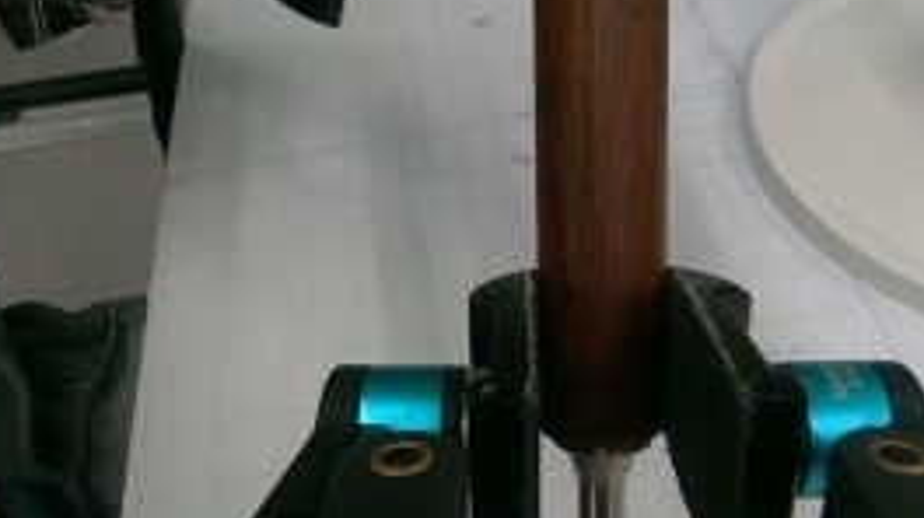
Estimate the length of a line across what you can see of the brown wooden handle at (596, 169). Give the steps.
True size ≈ 1.5 cm
Opposite edges: (537, 169), (666, 169)
Size in the image = 666 - 537 = 129 px
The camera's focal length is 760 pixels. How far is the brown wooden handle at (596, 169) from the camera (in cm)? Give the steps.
Depth = focal length · true size / size in the image = 760 · 1.5 / 129 = 8.8 cm
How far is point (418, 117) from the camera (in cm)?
32.9
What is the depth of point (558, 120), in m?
0.090
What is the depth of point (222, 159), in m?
0.320
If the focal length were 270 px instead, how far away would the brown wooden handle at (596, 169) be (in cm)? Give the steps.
Depth = focal length · true size / size in the image = 270 · 1.5 / 129 = 3.1 cm
